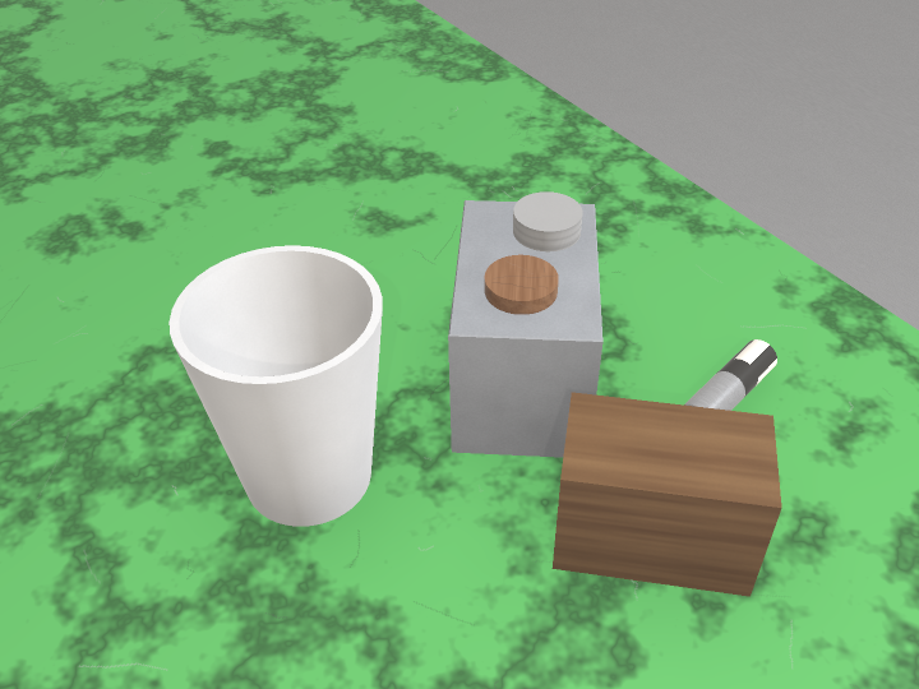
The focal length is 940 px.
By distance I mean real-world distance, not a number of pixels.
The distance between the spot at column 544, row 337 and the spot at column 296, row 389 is 8.8 cm.
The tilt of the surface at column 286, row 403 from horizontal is 83°.
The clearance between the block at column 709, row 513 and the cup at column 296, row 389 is 6.5 cm.
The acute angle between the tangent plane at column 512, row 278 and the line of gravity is 90°.
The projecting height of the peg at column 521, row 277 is 0.6 cm.
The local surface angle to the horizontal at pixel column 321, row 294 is 83°.
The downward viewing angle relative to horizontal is 43°.
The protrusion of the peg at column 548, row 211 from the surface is 0.9 cm.
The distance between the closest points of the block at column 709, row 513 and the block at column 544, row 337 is 1.2 cm.
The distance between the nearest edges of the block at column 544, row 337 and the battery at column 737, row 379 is 3.5 cm.
